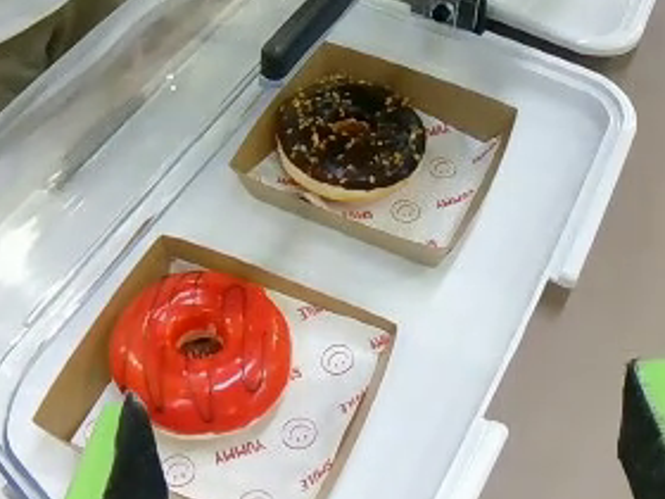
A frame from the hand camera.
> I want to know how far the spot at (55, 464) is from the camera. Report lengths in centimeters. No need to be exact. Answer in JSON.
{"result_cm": 40}
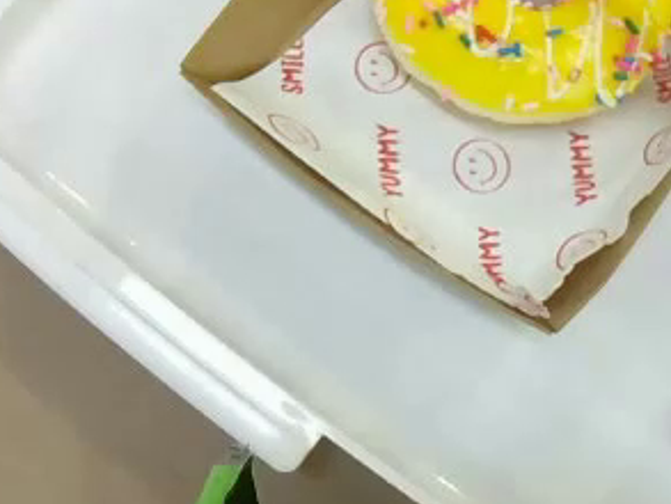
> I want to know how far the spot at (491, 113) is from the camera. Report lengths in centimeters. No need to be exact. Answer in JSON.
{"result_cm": 24}
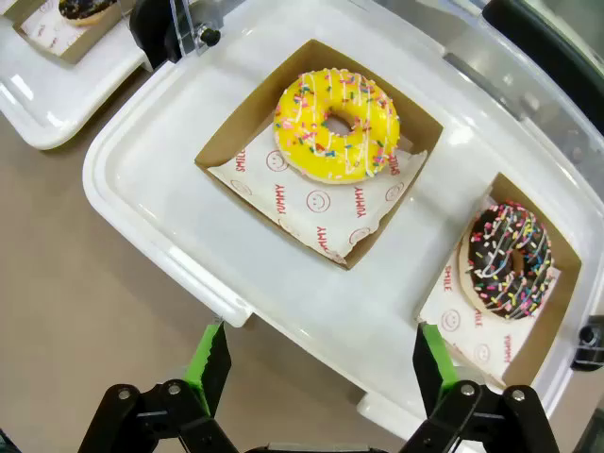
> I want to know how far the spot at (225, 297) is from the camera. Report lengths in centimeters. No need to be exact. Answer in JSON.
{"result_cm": 23}
